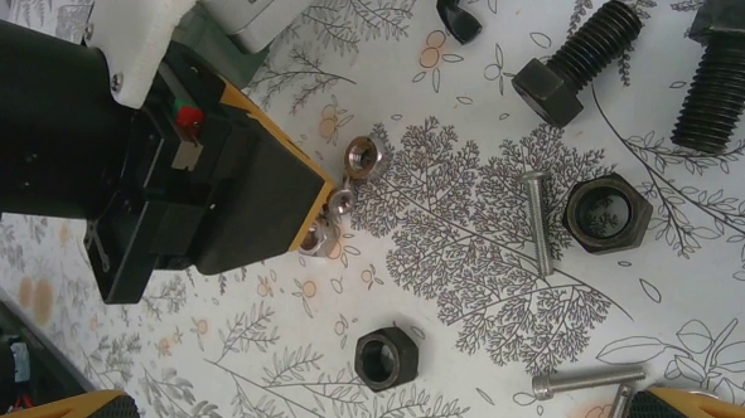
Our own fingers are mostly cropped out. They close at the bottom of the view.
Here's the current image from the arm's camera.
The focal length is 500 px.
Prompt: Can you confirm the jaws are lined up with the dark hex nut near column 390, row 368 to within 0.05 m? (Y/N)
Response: N

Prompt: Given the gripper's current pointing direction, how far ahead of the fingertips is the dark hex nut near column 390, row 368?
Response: Still 9.6 cm.

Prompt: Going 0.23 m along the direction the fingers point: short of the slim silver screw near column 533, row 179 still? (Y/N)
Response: N

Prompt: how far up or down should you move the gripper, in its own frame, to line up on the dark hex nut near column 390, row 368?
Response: It's 7.3 cm down in the gripper's frame.

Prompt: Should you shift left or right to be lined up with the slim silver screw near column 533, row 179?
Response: The slim silver screw near column 533, row 179? right.

